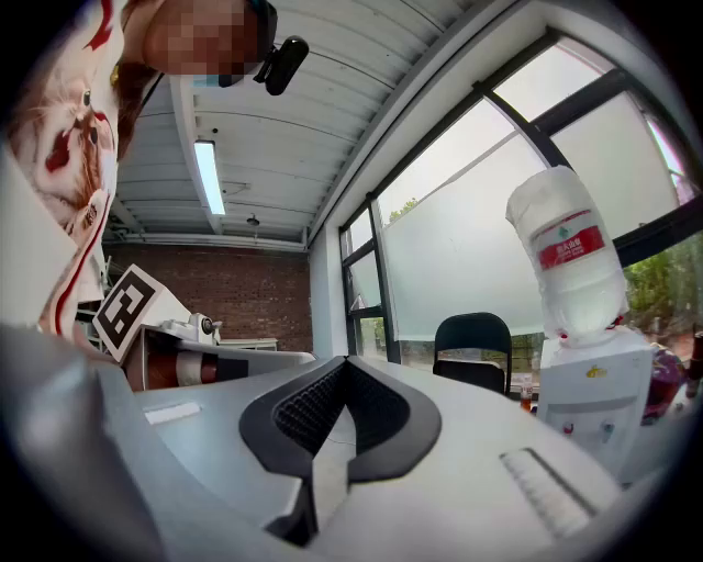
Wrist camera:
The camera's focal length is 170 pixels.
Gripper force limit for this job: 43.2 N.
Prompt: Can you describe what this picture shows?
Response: It is a fisheye view past a gripper's black-padded jaws into a room with a brick wall, large windows, a dark folding chair, a water dispenser and a person leaning in at the upper left.

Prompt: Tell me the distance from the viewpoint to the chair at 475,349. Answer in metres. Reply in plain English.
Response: The chair at 475,349 sits about 0.69m away.

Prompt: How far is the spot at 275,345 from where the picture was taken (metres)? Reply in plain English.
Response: That's 2.33m.

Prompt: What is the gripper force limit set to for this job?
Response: The gripper force limit is 43.2 N.

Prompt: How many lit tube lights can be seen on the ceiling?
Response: There is one lit tube light on the ceiling.

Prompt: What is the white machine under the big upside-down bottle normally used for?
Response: It is normally used for dispensing drinking water.

